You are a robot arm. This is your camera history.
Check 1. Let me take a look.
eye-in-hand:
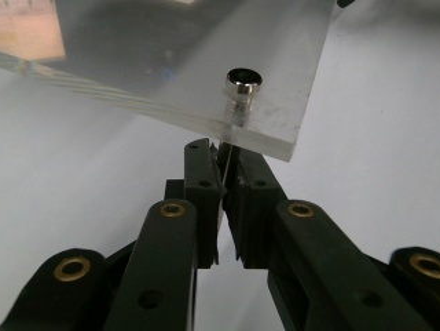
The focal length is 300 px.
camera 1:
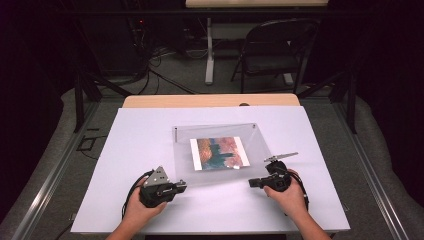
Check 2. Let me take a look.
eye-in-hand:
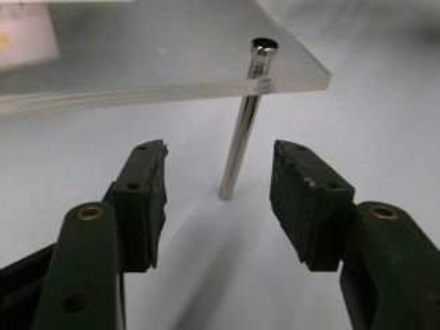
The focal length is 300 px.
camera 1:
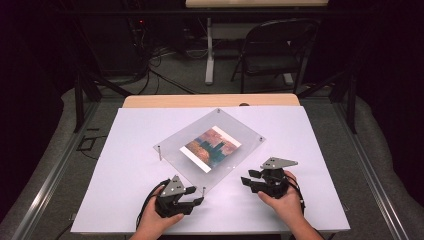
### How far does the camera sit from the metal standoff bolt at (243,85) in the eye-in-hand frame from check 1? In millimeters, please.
The depth is 95 mm.

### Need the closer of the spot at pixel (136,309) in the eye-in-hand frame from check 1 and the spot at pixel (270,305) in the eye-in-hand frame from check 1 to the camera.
The closer one is the spot at pixel (136,309) in the eye-in-hand frame from check 1.

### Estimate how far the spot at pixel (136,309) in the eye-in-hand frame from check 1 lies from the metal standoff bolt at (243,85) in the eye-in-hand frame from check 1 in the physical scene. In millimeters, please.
I'd say 71 mm.

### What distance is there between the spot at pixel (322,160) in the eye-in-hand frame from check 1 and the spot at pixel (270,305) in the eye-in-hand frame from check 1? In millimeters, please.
86 mm or so.

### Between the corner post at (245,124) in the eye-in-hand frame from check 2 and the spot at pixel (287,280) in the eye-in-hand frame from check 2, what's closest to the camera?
It's the corner post at (245,124) in the eye-in-hand frame from check 2.

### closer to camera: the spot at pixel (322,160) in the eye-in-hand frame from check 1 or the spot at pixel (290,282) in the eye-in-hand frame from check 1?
Going with the spot at pixel (290,282) in the eye-in-hand frame from check 1.

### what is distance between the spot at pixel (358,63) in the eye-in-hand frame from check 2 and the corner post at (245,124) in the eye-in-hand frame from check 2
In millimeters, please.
Around 156 mm, point to point.

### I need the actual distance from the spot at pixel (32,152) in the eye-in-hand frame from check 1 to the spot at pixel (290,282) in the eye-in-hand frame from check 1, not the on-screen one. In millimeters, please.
They're about 140 mm apart.

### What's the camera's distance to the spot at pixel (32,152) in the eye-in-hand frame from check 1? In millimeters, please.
It's 147 mm away.

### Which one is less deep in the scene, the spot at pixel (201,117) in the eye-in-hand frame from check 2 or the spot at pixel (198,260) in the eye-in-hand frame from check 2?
Closer: the spot at pixel (198,260) in the eye-in-hand frame from check 2

